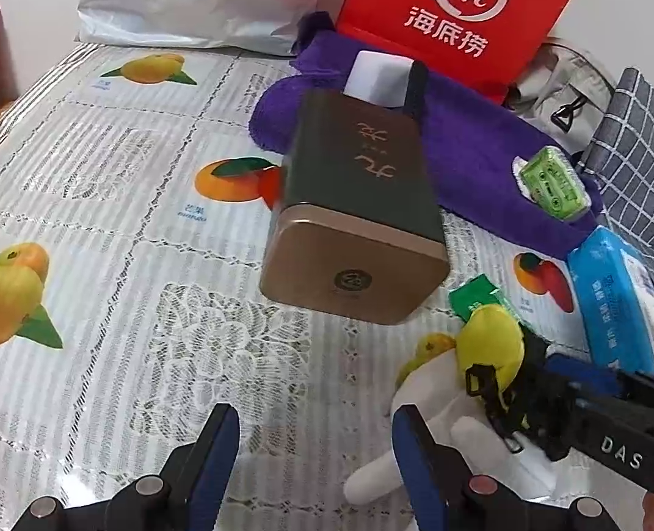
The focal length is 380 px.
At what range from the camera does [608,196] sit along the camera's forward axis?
413 millimetres

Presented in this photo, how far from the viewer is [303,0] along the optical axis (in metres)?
0.319

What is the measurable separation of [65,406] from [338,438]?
0.413ft

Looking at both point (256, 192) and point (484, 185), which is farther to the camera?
point (484, 185)

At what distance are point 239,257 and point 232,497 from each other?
12.2 centimetres

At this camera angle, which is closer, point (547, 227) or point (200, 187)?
point (200, 187)

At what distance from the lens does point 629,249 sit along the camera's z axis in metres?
0.283

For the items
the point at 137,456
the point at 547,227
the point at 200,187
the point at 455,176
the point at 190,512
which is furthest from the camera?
the point at 547,227

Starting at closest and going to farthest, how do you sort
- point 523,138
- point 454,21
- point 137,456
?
point 137,456 → point 454,21 → point 523,138

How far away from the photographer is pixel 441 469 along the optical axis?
7.7 cm

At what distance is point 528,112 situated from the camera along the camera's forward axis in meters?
0.435

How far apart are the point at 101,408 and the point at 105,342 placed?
3.1 cm

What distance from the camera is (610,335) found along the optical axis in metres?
0.246

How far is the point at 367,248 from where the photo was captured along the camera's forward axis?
0.511 ft

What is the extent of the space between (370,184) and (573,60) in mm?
429

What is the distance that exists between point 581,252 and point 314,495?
0.319 metres

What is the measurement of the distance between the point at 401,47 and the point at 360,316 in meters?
0.338

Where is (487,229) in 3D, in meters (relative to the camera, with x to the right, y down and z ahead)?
(0.133, -0.033, 0.292)

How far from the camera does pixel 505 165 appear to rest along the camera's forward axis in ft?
1.245

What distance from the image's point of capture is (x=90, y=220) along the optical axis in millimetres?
182

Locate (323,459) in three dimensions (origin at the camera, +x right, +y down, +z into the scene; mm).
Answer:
(-1, 86, 151)

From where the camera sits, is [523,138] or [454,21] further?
[523,138]

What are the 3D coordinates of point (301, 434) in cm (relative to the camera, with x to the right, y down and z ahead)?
(-1.1, 7.5, 15.5)
